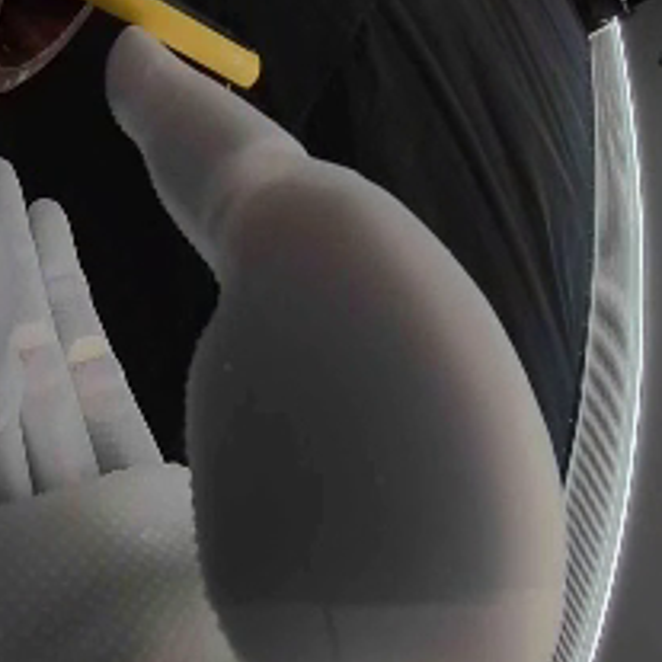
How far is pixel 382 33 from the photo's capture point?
933 mm

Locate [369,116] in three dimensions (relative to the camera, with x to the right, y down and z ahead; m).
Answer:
(0.094, -0.352, 0.875)

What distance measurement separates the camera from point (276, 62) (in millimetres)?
709

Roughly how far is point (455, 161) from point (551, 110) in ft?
3.052

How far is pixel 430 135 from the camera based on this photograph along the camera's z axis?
1027mm

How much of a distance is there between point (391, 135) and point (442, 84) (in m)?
0.299

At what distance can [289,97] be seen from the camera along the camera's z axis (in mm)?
725

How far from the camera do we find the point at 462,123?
3.732 feet

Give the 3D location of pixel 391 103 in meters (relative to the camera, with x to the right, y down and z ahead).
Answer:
(0.153, -0.397, 0.929)

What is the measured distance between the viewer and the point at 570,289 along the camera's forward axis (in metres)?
1.626

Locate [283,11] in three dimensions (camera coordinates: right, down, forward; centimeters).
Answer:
(-6.4, -48.1, 72.8)

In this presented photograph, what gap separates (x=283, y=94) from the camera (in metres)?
0.715

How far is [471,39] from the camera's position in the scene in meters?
1.242

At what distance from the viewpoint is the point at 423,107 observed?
3.337ft
